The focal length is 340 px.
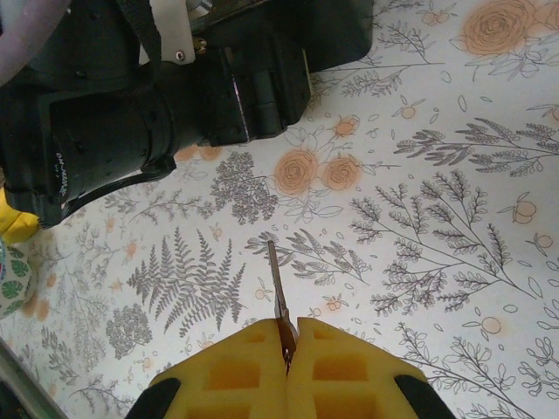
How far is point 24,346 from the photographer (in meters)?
0.45

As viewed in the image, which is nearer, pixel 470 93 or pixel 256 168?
pixel 470 93

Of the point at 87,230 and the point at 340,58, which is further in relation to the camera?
the point at 87,230

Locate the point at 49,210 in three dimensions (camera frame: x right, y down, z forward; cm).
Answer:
(-11.7, 0.1, 17.0)

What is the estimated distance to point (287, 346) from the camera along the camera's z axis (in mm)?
76

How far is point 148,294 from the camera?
34.5cm

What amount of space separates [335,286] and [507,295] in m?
0.10

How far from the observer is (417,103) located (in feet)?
0.80

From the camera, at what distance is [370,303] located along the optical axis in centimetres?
22.8

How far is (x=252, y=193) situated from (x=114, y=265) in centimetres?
20.0

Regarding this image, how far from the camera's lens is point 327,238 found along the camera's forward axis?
256 millimetres

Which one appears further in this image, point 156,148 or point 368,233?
point 368,233

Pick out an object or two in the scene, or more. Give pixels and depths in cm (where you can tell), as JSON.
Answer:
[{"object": "black arm housing", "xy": [96, 140], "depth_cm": 16.0}, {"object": "slim yellowish metal key", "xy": [276, 284]}]

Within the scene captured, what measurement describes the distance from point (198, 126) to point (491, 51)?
0.20 metres

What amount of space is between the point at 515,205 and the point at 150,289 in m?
0.32

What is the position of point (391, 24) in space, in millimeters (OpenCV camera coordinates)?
(88, -148, 270)

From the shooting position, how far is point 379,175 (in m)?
0.25

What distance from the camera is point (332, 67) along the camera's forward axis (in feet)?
0.95
